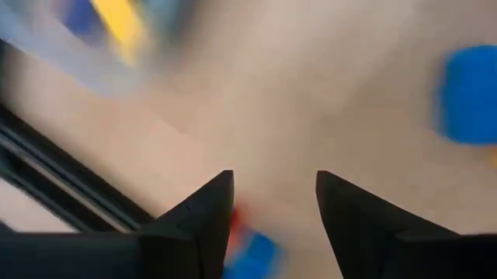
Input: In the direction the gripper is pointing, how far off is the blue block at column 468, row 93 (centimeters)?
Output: 5 cm
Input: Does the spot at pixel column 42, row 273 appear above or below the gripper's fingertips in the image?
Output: below
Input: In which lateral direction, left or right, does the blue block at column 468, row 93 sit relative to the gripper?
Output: right
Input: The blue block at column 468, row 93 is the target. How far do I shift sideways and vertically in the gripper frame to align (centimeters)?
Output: 12 cm to the right / 3 cm up
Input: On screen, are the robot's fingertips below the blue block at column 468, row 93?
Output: yes
